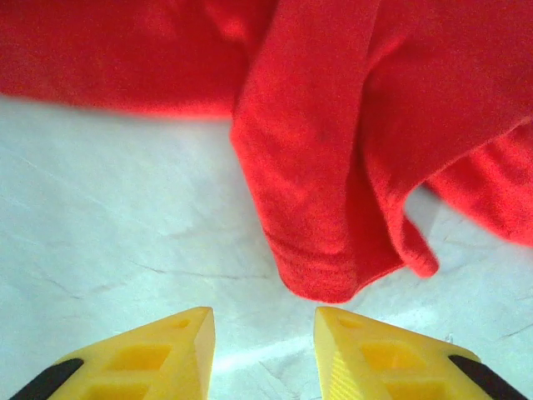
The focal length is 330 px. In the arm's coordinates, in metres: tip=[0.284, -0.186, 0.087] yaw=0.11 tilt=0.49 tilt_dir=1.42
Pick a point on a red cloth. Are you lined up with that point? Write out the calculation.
Red cloth: at (371, 100)
Going straight down, the gripper lands at: (244, 275)
Error right in the image ≈ 0.057 m
Error up in the image ≈ 0.083 m
Image right, in the arm's axes = (cos(yaw), sin(yaw)) = (cos(0.11), sin(0.11)) = (0.994, 0.110)
Image up, in the arm's axes = (-sin(yaw), cos(yaw)) = (-0.110, 0.994)
Move = error right × image right + error up × image up = 0.057 × (0.994, 0.110) + 0.083 × (-0.110, 0.994) = (0.048, 0.089) m
Goal = tip + move = (0.284, -0.186) + (0.048, 0.089) = (0.332, -0.097) m
Length of the move = √(0.048² + 0.089²) = 0.101 m
Lined up (within 0.02 m)? 0.101 ≥ 0.02, so no
